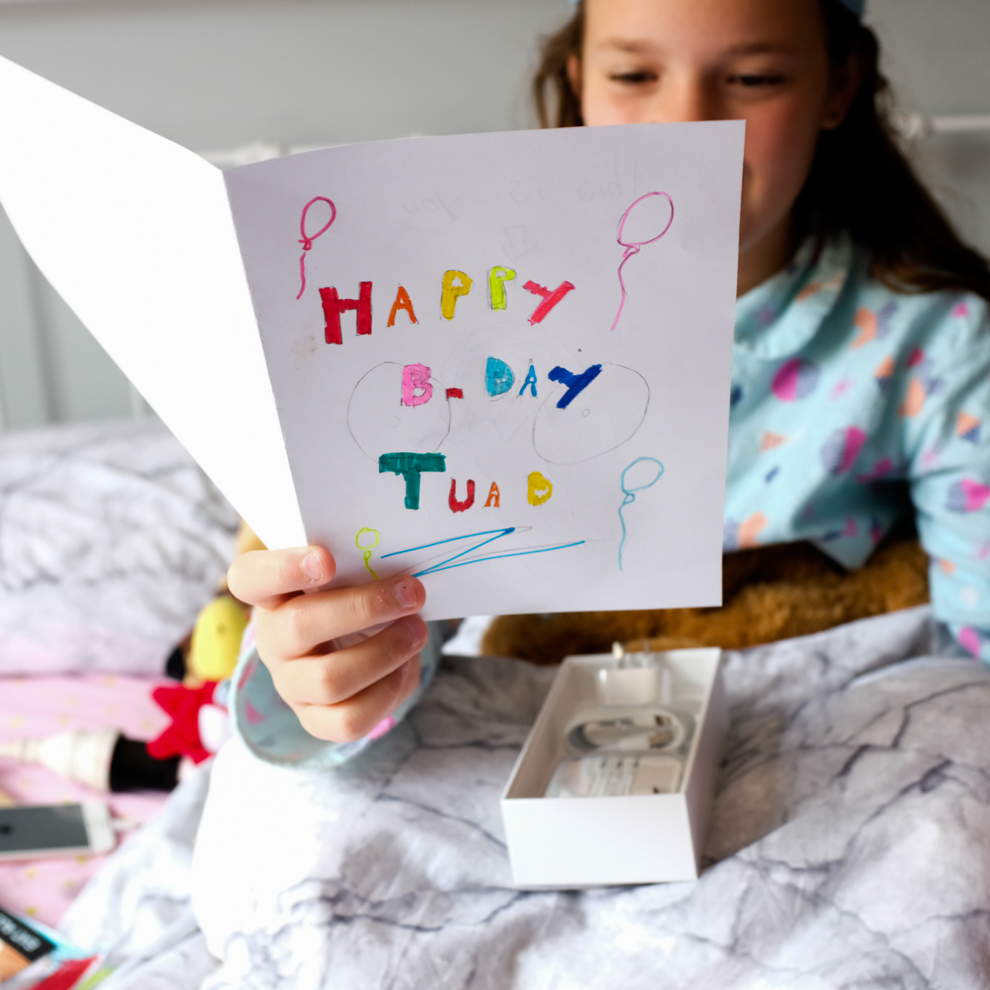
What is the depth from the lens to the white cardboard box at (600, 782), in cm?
60.9
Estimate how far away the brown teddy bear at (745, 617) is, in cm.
92.0
